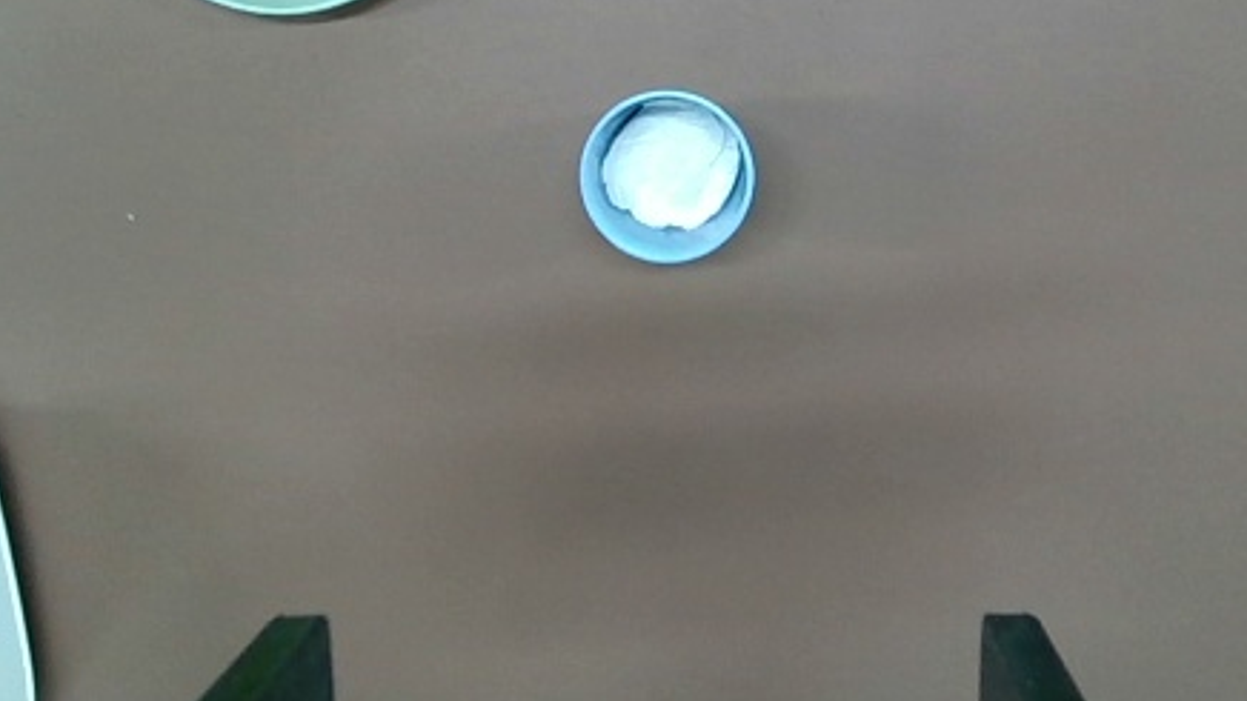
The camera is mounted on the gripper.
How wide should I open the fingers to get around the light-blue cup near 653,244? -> 0.087m
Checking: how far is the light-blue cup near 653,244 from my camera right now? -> 0.557m
